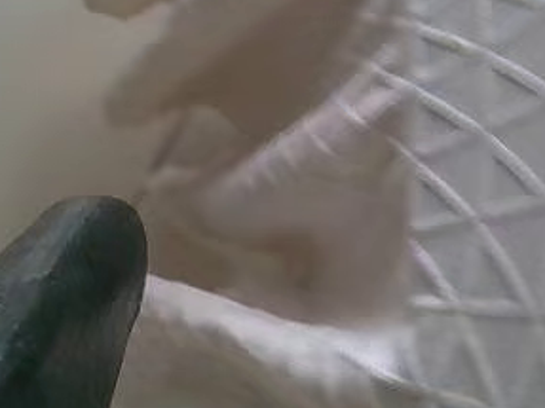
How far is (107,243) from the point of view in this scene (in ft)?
0.293

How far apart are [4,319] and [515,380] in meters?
0.112

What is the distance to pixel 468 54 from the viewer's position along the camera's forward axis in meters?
0.177

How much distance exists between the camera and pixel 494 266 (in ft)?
0.526

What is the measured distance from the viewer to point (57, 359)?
0.232 feet

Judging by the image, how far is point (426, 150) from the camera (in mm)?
184

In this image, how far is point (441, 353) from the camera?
167 millimetres

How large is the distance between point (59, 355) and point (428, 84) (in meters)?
0.138

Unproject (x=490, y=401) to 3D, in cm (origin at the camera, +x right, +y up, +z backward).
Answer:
(4.4, -4.0, -15.6)

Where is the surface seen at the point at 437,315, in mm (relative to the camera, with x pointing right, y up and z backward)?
(37, -25, -170)

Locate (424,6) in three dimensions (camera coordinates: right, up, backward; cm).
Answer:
(3.9, 5.1, -19.2)

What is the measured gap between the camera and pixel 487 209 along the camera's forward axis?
16.5 cm

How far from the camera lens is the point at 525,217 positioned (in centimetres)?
15.7

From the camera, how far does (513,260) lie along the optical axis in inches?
6.17
